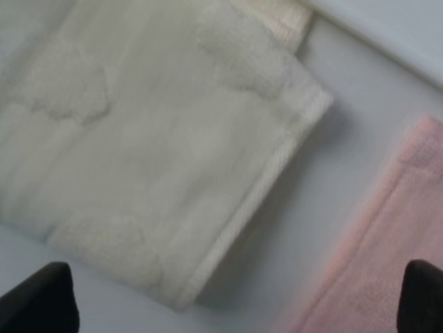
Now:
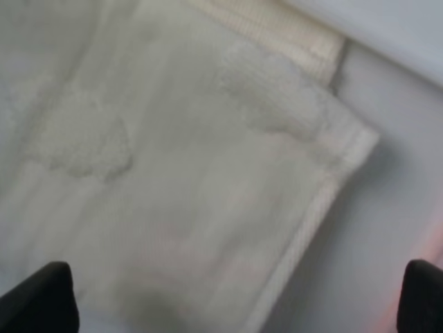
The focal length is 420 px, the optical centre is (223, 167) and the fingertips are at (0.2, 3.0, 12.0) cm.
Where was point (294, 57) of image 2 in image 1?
[265, 22]
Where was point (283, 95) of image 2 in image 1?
[253, 54]
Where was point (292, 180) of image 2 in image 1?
[255, 134]
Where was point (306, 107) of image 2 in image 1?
[272, 67]
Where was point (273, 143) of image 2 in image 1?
[241, 100]
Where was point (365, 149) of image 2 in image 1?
[321, 108]
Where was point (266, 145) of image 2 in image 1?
[235, 101]
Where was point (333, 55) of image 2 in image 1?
[300, 26]
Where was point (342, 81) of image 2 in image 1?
[308, 53]
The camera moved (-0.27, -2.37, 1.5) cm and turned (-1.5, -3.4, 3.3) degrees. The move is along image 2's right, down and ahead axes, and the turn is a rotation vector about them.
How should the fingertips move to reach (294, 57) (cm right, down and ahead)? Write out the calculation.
Same point in image 1: (265, 22)
Lens distortion: small
Corrected for the turn = (265, 22) rotated by (1.5, 3.4, -3.3) degrees = (282, 6)
Parallax in y = 6 − 57 = -51 px
Pixels from centre = 6 − 167 = -161 px
Depth = (focal length × move down − pixels from centre × move ahead) / parallax = (420 × (-2.37) − (-161) × 1.5) / (-51) = (-995.4 − (-241.5)) / (-51) = -753.9 / (-51) = 14.8 cm
Right of the camera = (x − centre x) × depth / focal length = (294 − 223) × 14.8 / 420 = 2.5 cm
Down from the camera = (y − centre y) × depth / focal length = (57 − 167) × 14.8 / 420 = -3.9 cm
Offset = (right, down, depth) − fingertips = (2.5, -3.9, 14.8) − (0.2, 3.0, 12.0) = (2.3, -6.9, 2.8) cm
Would the fingertips close on that exact spot? no
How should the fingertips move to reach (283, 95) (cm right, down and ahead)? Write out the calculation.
Same point in image 1: (253, 54)
Lens distortion: small
Corrected for the turn = (253, 54) rotated by (1.5, 3.4, -3.3) degrees = (272, 39)
Parallax in y = 39 − 95 = -56 px
Pixels from centre = 39 − 167 = -128 px
Depth = (focal length × move down − pixels from centre × move ahead) / parallax = (420 × (-2.37) − (-128) × 1.5) / (-56) = (-995.4 − (-192)) / (-56) = -803.4 / (-56) = 14.3 cm
Right of the camera = (x − centre x) × depth / focal length = (283 − 223) × 14.3 / 420 = 2.0 cm
Down from the camera = (y − centre y) × depth / focal length = (95 − 167) × 14.3 / 420 = -2.5 cm
Offset = (right, down, depth) − fingertips = (2.0, -2.5, 14.3) − (0.2, 3.0, 12.0) = (1.8, -5.5, 2.3) cm
Would the fingertips close on that exact spot? no
